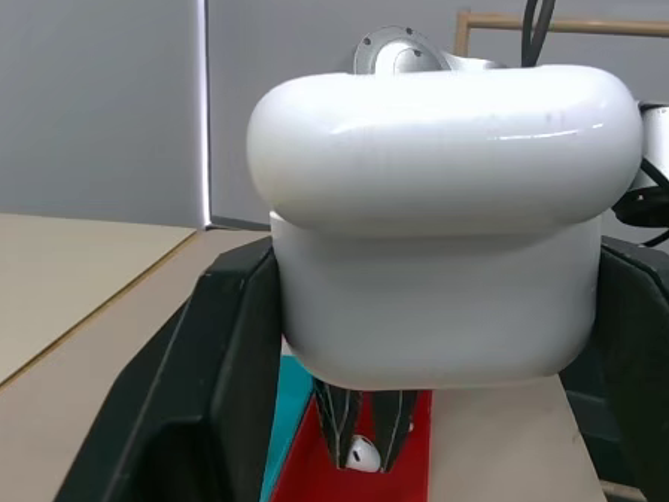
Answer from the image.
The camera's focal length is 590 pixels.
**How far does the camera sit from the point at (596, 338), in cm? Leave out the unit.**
9.2

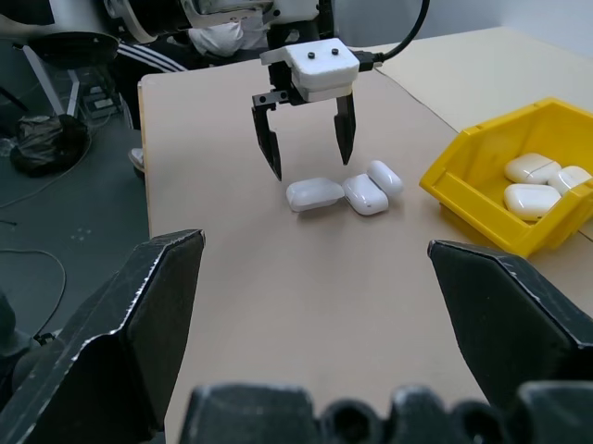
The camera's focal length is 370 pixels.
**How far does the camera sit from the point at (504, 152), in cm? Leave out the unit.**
37.2

